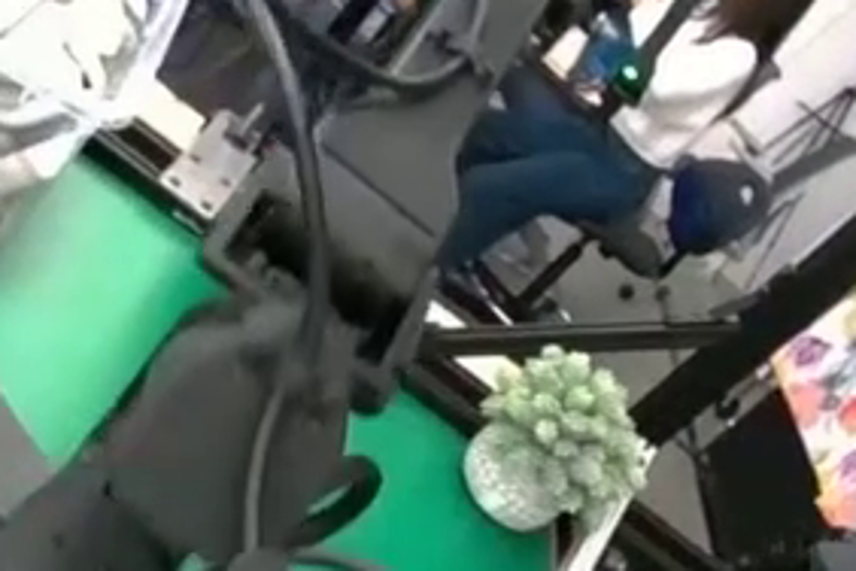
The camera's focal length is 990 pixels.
### Hey, can you tell me if the green spiky plant ball at pixel column 557, row 405 is wider than 5 centimetres?
Yes

### Which horizontal direction should the green spiky plant ball at pixel column 557, row 405 be moved so that it is in the centre of the image, not off to one side?
Left

